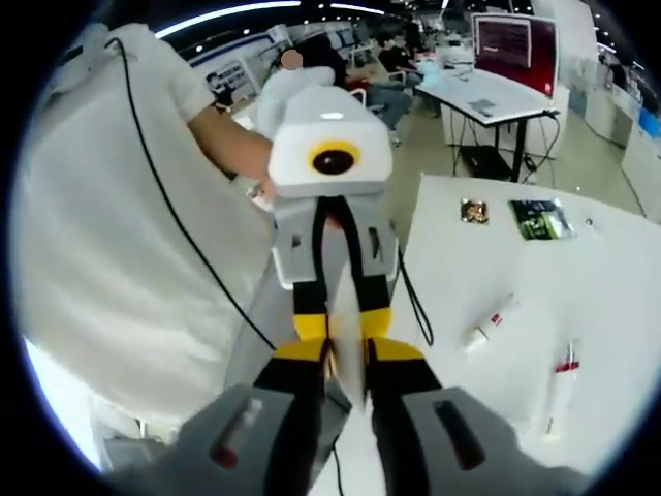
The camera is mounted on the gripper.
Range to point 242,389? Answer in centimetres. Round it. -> 5 centimeters
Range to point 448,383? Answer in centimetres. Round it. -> 24 centimeters
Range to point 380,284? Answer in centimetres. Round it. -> 14 centimeters
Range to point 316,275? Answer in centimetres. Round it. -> 13 centimeters
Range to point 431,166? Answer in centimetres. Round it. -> 162 centimeters
